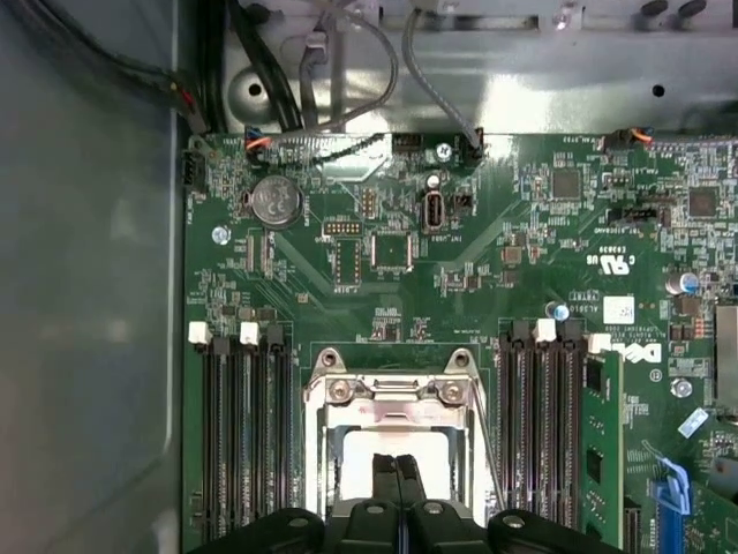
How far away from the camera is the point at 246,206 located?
195 millimetres

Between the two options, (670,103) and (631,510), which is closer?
(631,510)

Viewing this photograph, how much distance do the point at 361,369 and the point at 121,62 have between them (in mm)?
137

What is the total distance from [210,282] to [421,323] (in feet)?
0.30

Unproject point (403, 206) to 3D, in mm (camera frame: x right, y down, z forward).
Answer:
(14, -32, 194)

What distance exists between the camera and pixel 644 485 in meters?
0.19

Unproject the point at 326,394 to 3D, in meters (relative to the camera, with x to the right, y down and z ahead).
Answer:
(-0.017, 0.046, 0.187)

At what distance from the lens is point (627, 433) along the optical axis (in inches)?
7.52

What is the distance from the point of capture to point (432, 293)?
19.3 cm

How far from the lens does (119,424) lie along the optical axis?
15.3 centimetres

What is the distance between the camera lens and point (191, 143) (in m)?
0.20

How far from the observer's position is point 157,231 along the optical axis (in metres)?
0.18

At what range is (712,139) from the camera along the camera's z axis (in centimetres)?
19.2

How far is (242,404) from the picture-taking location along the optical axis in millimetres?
191

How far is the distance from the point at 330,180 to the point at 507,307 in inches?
3.65

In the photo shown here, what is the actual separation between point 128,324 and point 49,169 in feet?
0.20

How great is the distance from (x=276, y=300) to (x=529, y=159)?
12.4cm

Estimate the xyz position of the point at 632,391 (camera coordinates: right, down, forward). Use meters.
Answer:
(0.111, 0.046, 0.191)

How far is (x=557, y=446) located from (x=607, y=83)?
16.3cm
